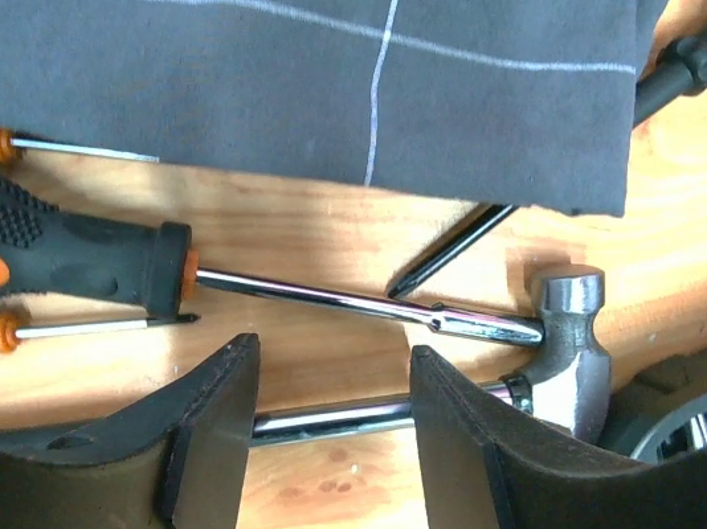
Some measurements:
1. How far off is the hammer at pixel column 568, row 336 from whoever took this picture? Round it. Answer in a sentence.
The camera is separated from the hammer at pixel column 568, row 336 by 6 inches.
2. Is it the case that point column 305, row 327 lies farther from the camera than point column 556, row 4? (Y/N)
Y
3. Point column 72, row 11 vs point column 146, row 464: is the first one nearer the camera? (Y/N)
N
4. Estimate the true distance between the hammer at pixel column 568, row 336 and point column 335, row 407. Round it. Answer in a sentence.
Point column 335, row 407 lies at a distance from the hammer at pixel column 568, row 336 of about 3 inches.
5. Measure how far point column 72, row 11 and point column 146, row 464 are from each other. Round it. Reply in plain English.
Straight-line distance, point column 72, row 11 to point column 146, row 464: 4 inches.
6. Give me the range from the camera to point column 264, row 97. Round it. Answer in a sentence.
The photo places point column 264, row 97 at a depth of 4 inches.
7. Tell me the distance between the camera and point column 335, row 407. Round it. Answer in a sentence.
The photo places point column 335, row 407 at a depth of 6 inches.
8. What's the range from the camera to point column 486, row 401? Round it. Answer in a sentence.
The z-distance from the camera to point column 486, row 401 is 4 inches.
